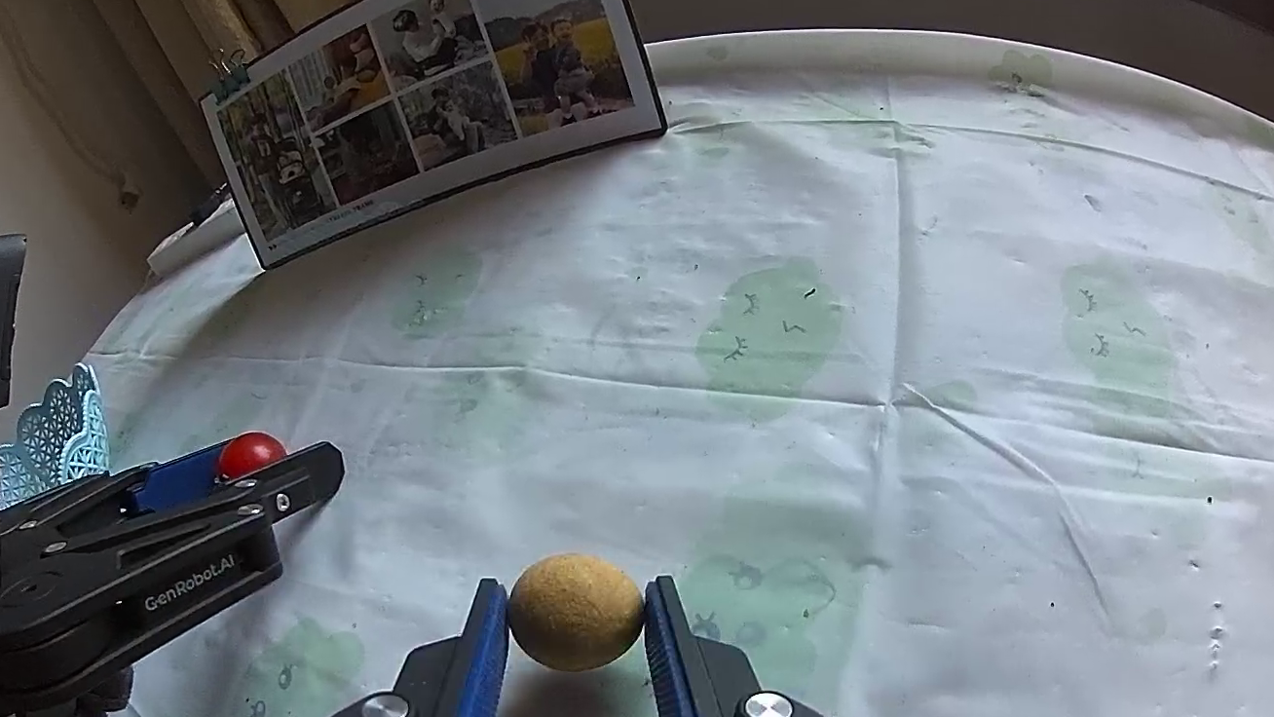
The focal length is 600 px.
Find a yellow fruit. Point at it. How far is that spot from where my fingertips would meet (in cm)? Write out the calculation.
Where the fingertips would meet: pixel (581, 606), depth ≈ 12.9 cm
Yellow fruit: pixel (575, 610), depth ≈ 11.3 cm
Ahead = object depth - fingertip depth = 11.3 - 12.9 = -1.6 cm
Right of the fingertips ≈ -0.1 cm
Down from the fingertips ≈ -0.4 cm
Total distance = √(ahead² + right² + down²) = √((-1.6)² + (-0.1)² + (-0.4)²) = 1.7 cm
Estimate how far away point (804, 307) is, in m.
0.181
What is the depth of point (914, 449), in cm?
13.6
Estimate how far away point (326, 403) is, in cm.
23.5
